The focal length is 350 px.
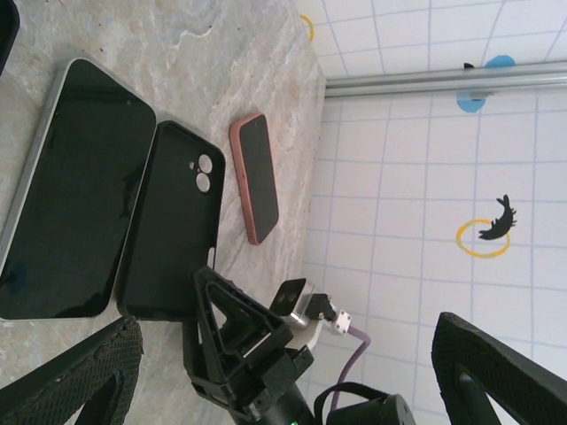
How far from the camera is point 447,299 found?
58.5 cm

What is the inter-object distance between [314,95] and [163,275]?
0.455 m

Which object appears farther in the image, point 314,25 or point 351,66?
point 351,66

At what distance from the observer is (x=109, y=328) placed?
0.270ft

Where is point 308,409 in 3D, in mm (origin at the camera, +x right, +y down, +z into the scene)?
(21, 160, 283)

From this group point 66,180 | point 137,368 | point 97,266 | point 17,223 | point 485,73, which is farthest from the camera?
point 485,73

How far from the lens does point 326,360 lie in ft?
2.069

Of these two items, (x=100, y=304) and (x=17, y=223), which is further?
(x=100, y=304)

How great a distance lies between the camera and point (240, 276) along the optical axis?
0.407 meters

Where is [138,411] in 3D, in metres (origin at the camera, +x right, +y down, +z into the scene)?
(-0.112, 0.153, 0.267)

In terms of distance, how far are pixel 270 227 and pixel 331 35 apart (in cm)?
36.8

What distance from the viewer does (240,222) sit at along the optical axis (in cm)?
39.8

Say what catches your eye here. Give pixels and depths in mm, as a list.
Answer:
- marble table [229, 53]: 353 mm
- red-cased phone [255, 177]: 398 mm
- empty black phone case [173, 221]: 283 mm

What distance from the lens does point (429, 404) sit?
0.562 metres

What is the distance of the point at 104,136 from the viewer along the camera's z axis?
212mm

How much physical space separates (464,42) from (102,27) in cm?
56.7

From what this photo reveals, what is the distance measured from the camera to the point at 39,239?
0.596ft

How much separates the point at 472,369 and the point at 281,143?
1.437ft
